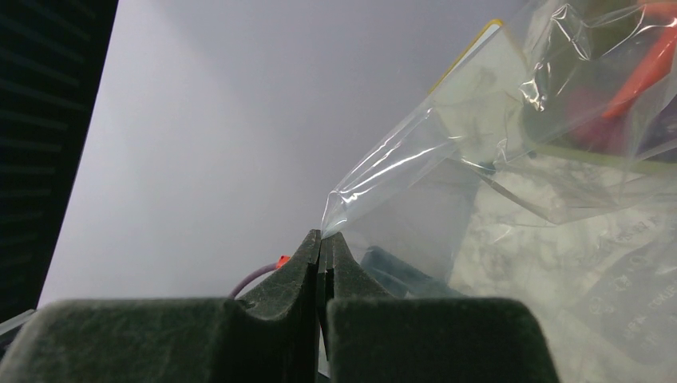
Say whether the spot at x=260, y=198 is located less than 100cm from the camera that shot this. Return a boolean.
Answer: true
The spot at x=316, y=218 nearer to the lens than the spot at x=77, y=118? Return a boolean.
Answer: true
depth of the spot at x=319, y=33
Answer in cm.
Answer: 80.7cm
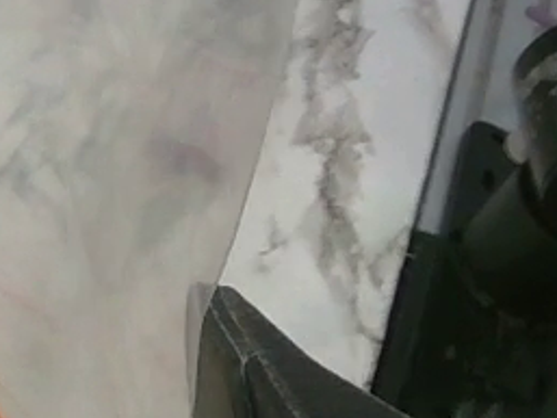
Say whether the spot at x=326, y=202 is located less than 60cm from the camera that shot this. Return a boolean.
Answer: true
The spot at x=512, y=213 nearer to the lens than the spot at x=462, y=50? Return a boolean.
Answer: true
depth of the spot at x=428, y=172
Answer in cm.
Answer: 51.7cm
